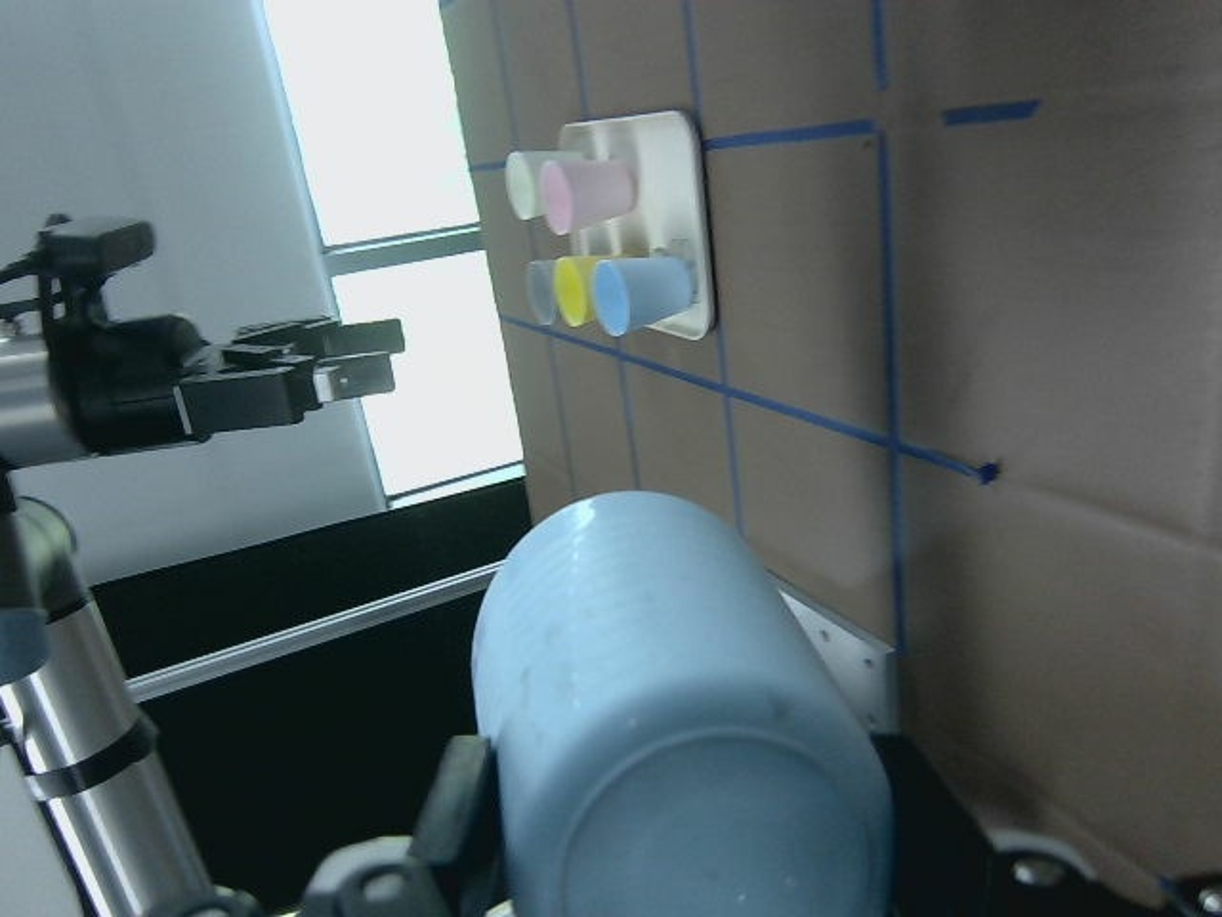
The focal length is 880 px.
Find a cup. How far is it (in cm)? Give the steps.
Location: (587, 191)
Edges: (544, 198), (635, 190)
Apparent size = √((635 - 544)² + (198 - 190)²) = 91 px
Physical size ≈ 10.1 cm
Depth = focal length · physical size / apparent size = 880 · 10.1 / 91 = 97.7 cm
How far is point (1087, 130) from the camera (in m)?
0.484
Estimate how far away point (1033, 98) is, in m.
0.508
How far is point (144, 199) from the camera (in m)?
2.094
